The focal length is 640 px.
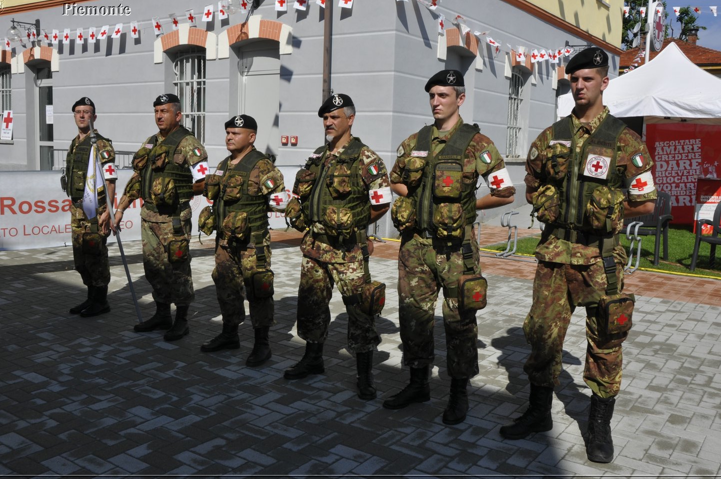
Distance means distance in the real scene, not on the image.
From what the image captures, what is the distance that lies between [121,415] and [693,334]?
552 cm

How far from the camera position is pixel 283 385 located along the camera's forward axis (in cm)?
487

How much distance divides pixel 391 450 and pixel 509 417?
3.29ft

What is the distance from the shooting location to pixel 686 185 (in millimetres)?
16263

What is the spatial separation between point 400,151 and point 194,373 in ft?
7.79

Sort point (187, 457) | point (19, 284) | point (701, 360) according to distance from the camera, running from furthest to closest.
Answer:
1. point (19, 284)
2. point (701, 360)
3. point (187, 457)

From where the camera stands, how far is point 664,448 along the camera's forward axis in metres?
4.03

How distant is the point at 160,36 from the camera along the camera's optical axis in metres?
14.0

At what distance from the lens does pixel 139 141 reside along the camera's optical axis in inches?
576

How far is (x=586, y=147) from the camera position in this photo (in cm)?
391

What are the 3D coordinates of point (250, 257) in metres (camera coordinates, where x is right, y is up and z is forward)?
(-0.90, -0.15, 5.25)

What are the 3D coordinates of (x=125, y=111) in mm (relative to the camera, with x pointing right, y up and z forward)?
(-5466, 2972, 14871)

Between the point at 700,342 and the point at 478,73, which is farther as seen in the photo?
the point at 478,73

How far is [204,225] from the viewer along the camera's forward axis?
5318mm

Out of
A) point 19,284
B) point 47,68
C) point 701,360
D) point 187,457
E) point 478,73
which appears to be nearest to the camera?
point 187,457

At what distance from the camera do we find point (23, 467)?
11.8 feet

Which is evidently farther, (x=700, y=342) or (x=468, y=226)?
(x=700, y=342)

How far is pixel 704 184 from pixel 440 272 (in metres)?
13.5

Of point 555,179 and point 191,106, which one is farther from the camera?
point 191,106

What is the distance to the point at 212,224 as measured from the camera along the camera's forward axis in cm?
535

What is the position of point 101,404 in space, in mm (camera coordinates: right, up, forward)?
(-1790, -1142, 4439)

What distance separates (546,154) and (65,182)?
504cm

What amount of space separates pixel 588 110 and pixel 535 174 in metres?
0.51
